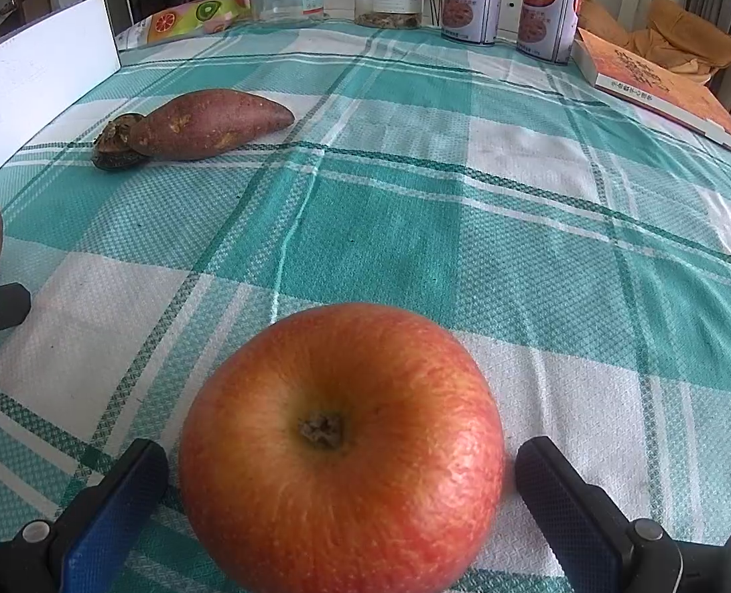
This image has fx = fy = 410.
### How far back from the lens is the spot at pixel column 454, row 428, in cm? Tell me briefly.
Roughly 7.0 centimeters from the viewpoint.

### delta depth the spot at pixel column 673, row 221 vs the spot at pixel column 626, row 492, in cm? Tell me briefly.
It's 9.0 centimeters deeper.

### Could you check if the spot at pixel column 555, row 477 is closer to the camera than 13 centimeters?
Yes.

